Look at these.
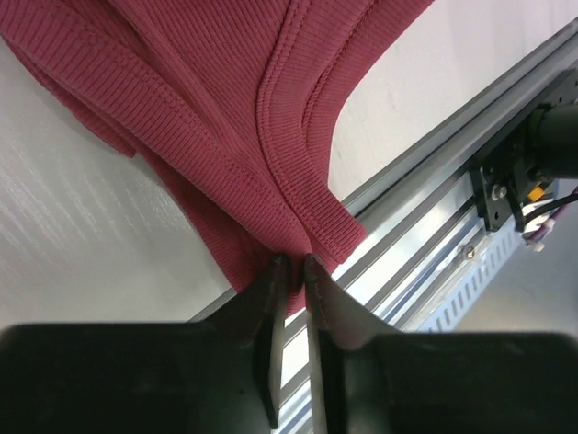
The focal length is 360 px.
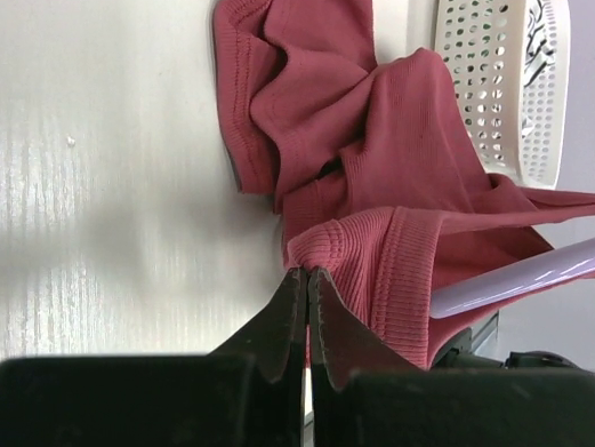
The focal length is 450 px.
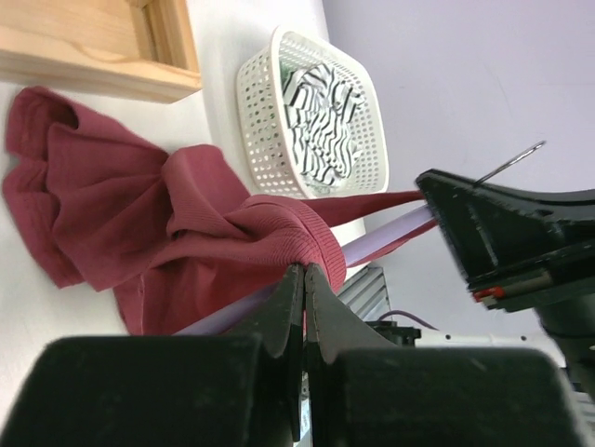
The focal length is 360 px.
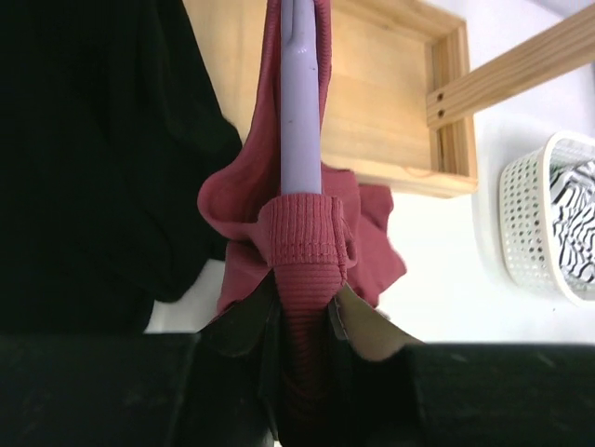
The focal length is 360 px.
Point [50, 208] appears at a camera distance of twenty-two centimetres.
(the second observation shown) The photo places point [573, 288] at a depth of seventy-one centimetres.
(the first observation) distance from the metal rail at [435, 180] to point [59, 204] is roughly twenty-two centimetres
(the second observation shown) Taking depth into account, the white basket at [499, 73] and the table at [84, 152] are thirty-three centimetres apart.
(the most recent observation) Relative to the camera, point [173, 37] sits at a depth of twenty-four centimetres.
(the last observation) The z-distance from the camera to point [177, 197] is twenty-nine centimetres.
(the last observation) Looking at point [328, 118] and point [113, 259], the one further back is point [328, 118].
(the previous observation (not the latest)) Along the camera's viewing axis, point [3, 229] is twenty-five centimetres out.
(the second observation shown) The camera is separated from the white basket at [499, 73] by thirty-six centimetres.
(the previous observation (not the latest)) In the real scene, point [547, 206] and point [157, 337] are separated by twenty-six centimetres, point to point.
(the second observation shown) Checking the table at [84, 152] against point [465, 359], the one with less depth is the table at [84, 152].
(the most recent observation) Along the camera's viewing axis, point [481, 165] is fifty-four centimetres out.
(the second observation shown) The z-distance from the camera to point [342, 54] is twenty-six centimetres.
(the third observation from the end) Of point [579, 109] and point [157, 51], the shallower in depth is point [157, 51].
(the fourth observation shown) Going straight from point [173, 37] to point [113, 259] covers seventeen centimetres.
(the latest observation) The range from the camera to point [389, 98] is forty-seven centimetres.
